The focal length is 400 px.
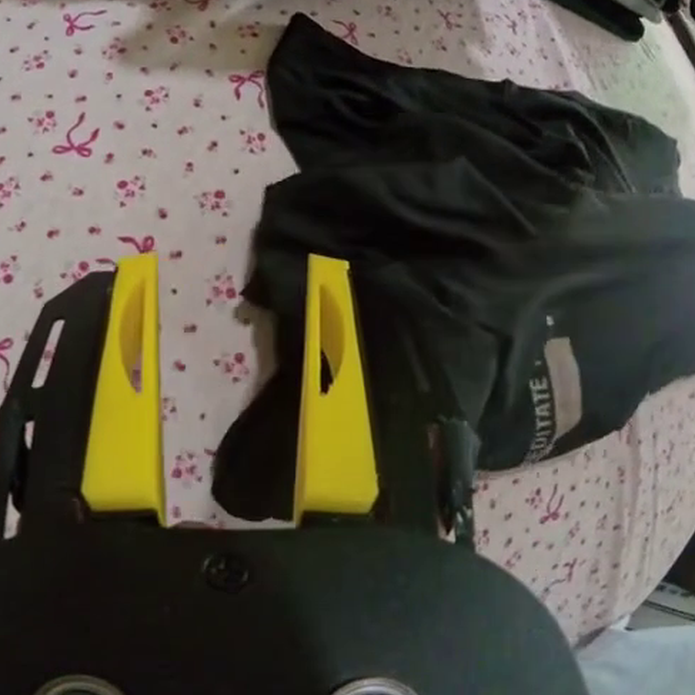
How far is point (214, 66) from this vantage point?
201 millimetres

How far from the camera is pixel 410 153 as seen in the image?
239mm

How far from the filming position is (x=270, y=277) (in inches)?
8.16

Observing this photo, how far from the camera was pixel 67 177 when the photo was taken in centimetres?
16.9

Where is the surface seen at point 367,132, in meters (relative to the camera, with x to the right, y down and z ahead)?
(0.018, -0.134, 0.232)

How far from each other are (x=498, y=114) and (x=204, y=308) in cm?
27.1

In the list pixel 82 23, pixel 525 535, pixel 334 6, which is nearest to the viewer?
pixel 82 23

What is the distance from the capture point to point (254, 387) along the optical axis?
0.212 m

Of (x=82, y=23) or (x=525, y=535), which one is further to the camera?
(x=525, y=535)

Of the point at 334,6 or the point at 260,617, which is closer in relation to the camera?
the point at 260,617

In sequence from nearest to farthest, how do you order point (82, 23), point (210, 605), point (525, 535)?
point (210, 605)
point (82, 23)
point (525, 535)

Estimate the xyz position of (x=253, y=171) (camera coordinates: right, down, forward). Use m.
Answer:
(-0.052, -0.101, 0.211)

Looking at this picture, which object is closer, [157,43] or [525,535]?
[157,43]

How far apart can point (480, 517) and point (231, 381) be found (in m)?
0.196

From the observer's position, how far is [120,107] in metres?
0.179

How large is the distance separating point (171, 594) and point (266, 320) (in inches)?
6.89

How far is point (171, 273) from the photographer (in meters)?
0.195

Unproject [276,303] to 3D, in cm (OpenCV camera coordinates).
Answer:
(-3.7, -2.3, 21.0)

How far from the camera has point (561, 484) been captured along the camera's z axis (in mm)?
306

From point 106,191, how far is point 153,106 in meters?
0.063

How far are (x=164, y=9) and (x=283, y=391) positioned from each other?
265 mm

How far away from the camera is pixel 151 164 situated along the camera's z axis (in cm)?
18.8

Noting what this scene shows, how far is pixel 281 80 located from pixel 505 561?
375 mm
